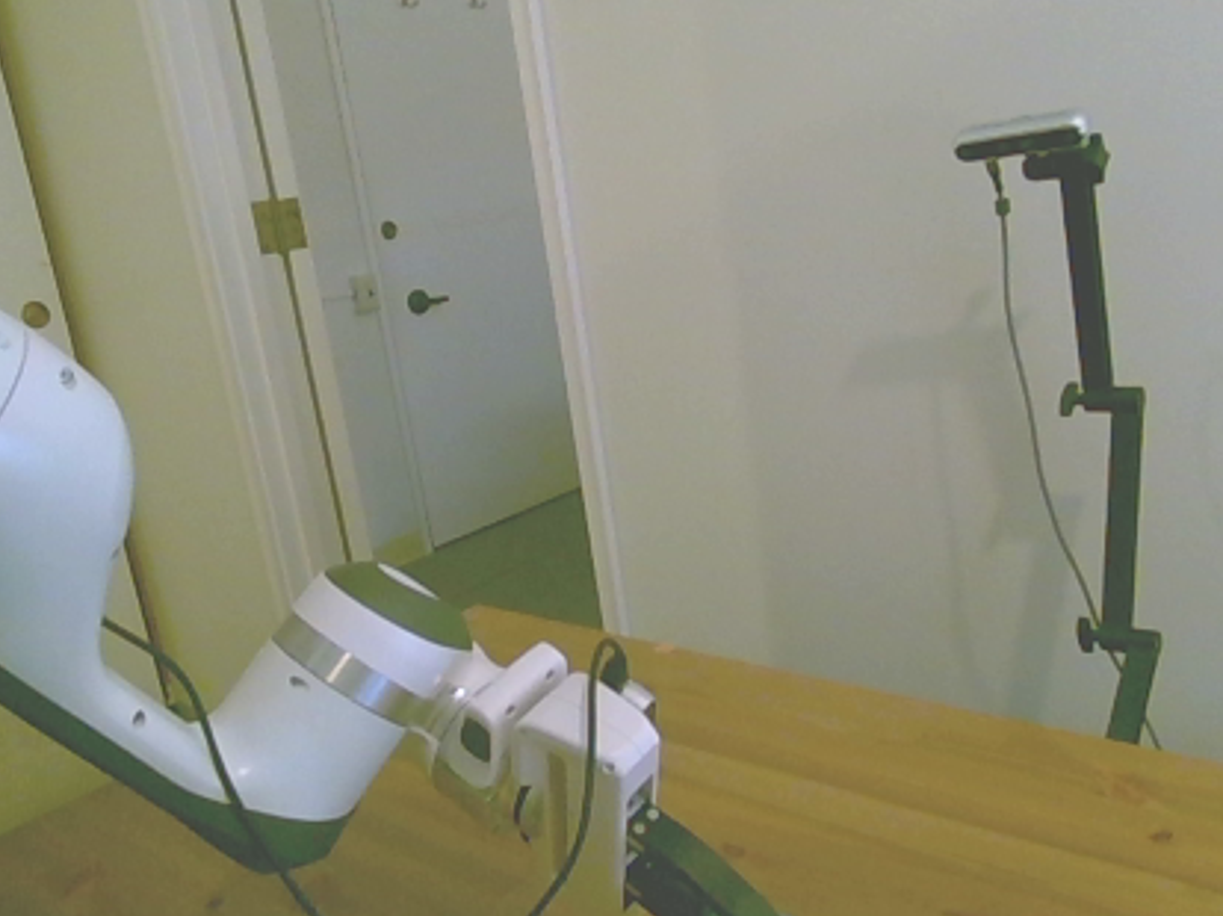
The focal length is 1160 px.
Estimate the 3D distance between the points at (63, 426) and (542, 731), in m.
0.28
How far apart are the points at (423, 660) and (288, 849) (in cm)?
12.1
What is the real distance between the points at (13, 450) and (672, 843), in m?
0.38
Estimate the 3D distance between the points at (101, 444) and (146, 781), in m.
0.18
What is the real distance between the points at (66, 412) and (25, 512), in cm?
4.5
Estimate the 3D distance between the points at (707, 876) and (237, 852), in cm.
25.0
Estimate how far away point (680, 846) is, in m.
0.64
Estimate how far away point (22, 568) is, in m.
0.49
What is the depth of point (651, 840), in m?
0.64
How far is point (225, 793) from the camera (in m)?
0.61
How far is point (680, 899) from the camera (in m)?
0.67
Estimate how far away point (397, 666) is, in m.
0.64
